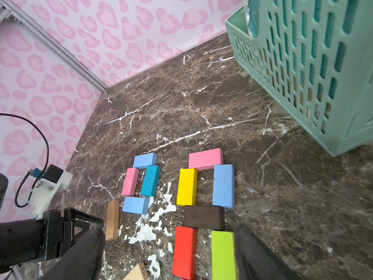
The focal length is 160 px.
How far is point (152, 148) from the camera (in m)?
0.397
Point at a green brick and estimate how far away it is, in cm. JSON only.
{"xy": [222, 256], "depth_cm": 20.9}
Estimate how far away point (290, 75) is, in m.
0.194
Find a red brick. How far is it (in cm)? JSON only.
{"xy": [185, 251], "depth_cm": 23.8}
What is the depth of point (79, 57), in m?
0.697
